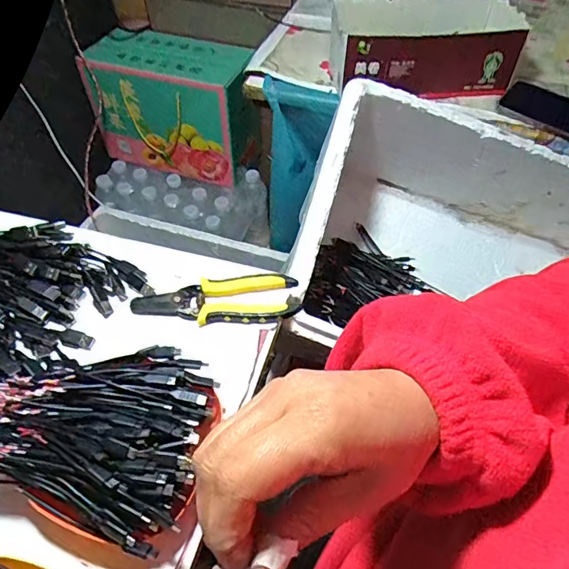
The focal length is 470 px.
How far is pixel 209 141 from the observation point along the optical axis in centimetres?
94.7

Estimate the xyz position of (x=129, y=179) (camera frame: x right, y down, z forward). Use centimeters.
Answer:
(-34.9, -23.7, 105.9)

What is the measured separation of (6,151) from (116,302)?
492 millimetres

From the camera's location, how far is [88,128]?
95.3 cm

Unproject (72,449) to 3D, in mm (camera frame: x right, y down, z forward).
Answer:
(-153, 118, 338)

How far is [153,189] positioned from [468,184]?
657mm

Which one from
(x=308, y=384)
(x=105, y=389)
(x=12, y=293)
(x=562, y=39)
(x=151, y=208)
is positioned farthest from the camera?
(x=151, y=208)

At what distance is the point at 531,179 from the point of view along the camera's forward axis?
0.657 metres

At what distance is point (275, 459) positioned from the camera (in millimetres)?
174

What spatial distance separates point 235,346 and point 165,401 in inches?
3.92

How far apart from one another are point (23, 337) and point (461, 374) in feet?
1.340

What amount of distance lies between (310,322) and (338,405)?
1.088 feet

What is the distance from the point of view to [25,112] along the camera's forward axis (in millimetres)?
810

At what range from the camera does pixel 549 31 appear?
82.9 cm

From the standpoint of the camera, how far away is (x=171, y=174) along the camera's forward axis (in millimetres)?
1048

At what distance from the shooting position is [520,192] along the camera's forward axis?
69.2cm

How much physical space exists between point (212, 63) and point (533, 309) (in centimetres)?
79.3

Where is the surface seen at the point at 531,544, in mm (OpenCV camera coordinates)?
(110, 115, 209)

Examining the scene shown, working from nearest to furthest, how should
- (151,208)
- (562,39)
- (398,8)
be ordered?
(398,8) → (562,39) → (151,208)

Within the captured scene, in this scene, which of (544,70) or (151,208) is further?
(151,208)

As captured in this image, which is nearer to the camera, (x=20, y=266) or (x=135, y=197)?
(x=20, y=266)

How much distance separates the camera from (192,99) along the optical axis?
880mm

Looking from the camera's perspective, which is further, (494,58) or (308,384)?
(494,58)
